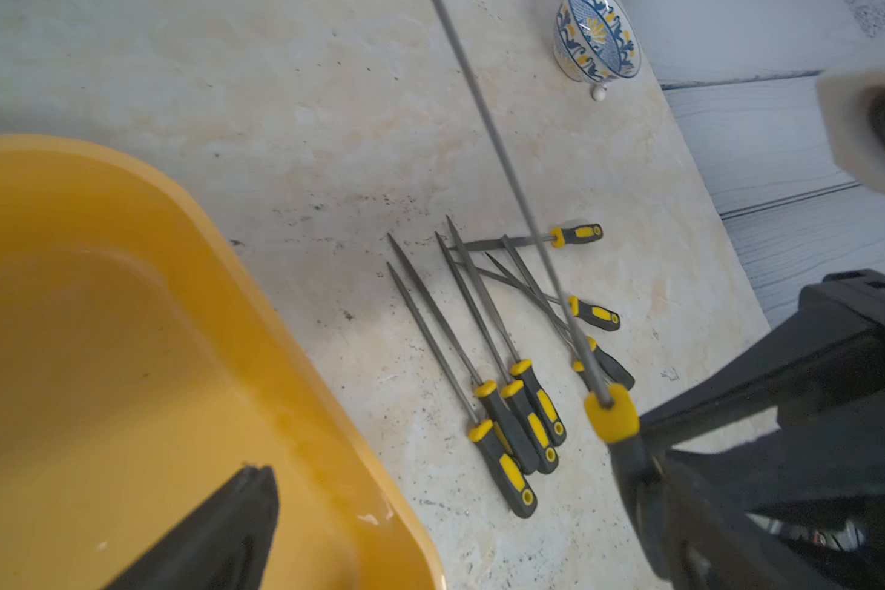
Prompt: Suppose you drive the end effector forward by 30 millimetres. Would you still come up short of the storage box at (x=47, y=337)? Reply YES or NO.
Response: YES

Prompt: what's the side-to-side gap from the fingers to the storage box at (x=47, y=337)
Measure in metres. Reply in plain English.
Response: The arm's lateral step to align the jaws with the storage box at (x=47, y=337) is 0.164 metres left.

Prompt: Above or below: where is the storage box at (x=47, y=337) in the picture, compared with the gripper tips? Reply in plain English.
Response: The storage box at (x=47, y=337) appears above the gripper tips in the picture.

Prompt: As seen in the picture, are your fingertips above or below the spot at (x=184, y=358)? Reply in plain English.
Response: The fingertips appear below the spot at (x=184, y=358) in the picture.

